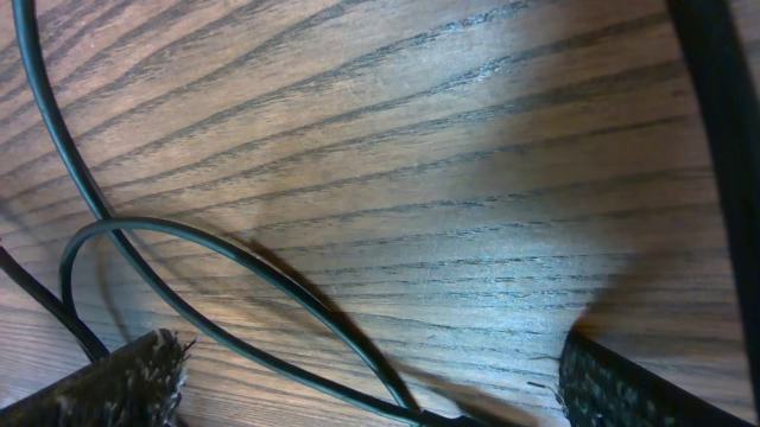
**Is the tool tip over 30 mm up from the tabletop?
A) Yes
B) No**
B) No

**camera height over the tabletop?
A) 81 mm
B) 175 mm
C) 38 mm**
A) 81 mm

